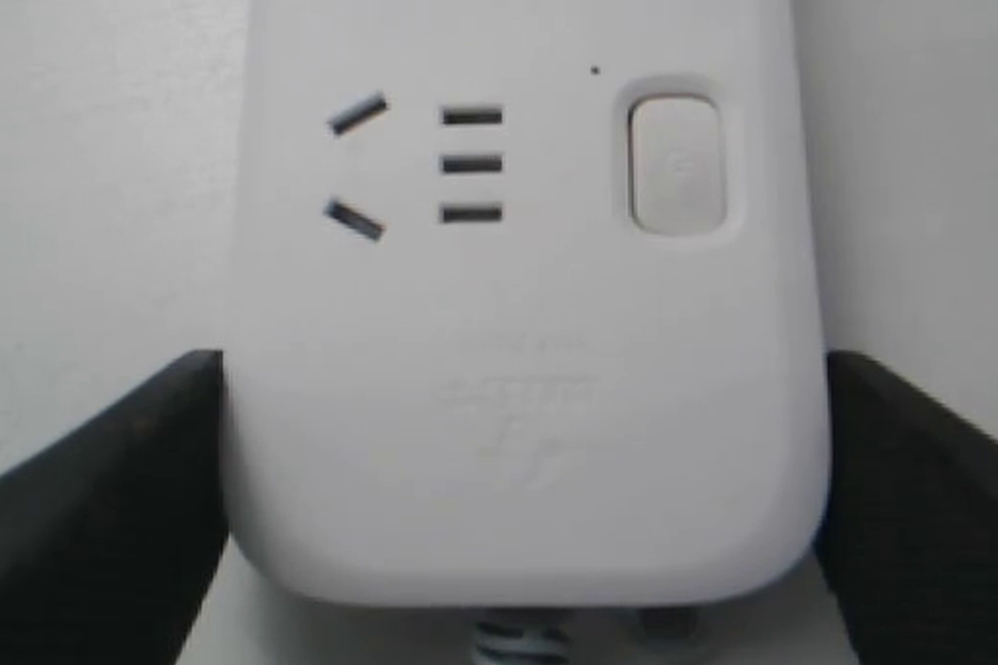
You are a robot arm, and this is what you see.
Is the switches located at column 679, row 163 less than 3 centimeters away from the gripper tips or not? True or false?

false

